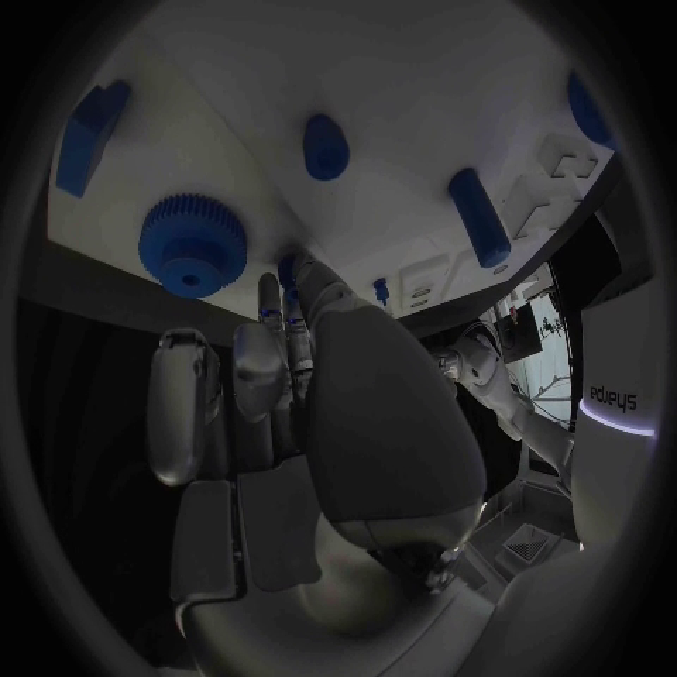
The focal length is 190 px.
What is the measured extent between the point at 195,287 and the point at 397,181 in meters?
0.11

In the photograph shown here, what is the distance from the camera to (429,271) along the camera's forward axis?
17.3cm

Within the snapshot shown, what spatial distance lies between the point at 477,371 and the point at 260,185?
45.5 cm

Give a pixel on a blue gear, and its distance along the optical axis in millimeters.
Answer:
[191, 241], 71 millimeters

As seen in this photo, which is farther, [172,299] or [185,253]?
[172,299]

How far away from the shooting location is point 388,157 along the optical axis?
2.39 inches

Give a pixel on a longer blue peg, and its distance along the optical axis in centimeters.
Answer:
[481, 216], 6.3 centimeters

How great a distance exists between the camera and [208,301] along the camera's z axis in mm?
147

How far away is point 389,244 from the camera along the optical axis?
116 mm

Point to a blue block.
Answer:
(89, 134)

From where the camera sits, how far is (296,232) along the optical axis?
10.8 cm

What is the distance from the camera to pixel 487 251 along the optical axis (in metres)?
0.06

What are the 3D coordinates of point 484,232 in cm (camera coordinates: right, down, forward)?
(6.7, -3.8, 6.3)

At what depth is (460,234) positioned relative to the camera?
0.14 metres

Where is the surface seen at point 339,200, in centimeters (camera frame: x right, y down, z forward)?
(0.3, -5.1, 7.9)

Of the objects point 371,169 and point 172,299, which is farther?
point 172,299

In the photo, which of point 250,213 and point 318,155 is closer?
point 318,155

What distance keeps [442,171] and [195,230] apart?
0.12m

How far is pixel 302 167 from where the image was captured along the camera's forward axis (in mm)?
59

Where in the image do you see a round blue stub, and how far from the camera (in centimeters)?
(326, 145), 4.3 centimeters

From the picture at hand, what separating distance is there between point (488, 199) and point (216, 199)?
13.1 centimetres
